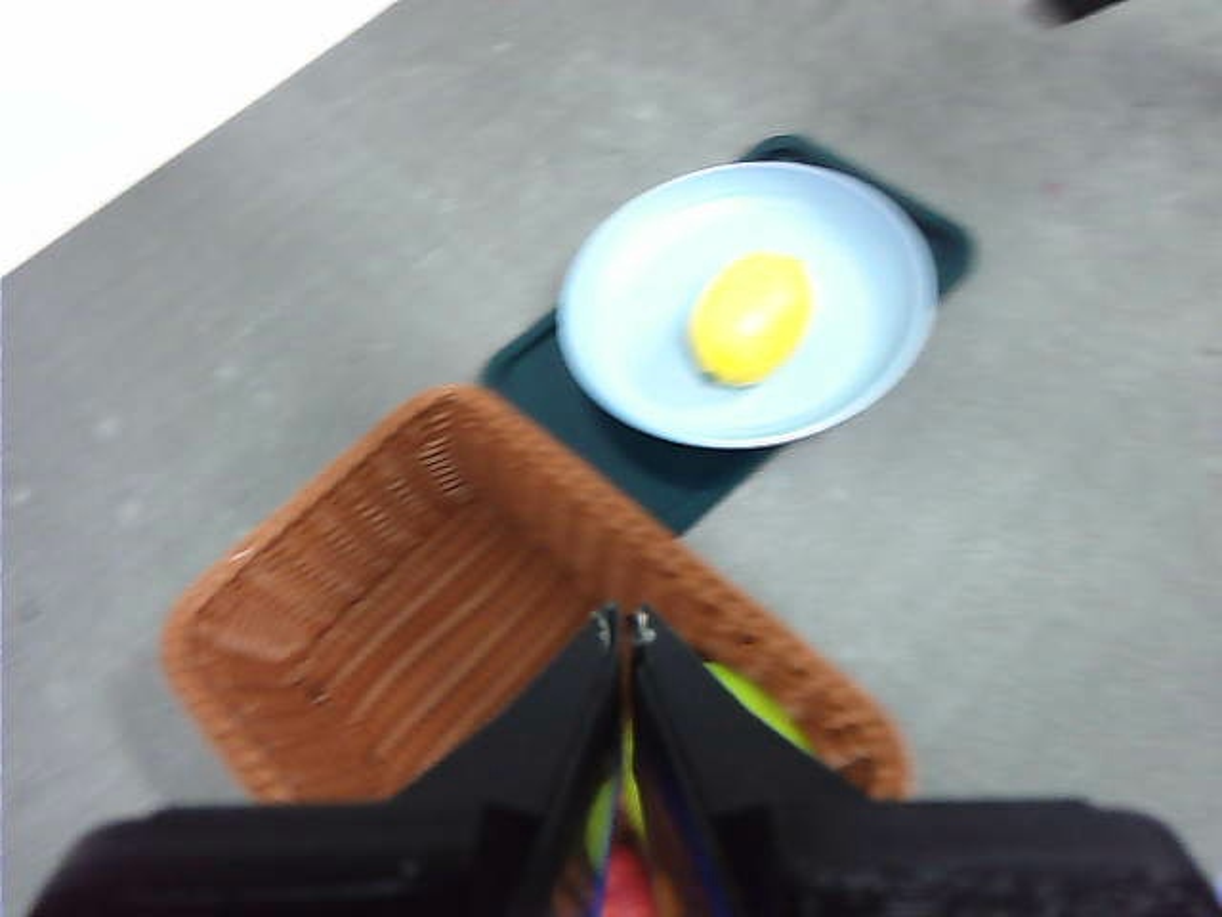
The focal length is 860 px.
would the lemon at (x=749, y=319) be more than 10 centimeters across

no

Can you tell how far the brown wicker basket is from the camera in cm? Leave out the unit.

44.4

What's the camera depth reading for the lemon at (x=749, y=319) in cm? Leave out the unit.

44.4

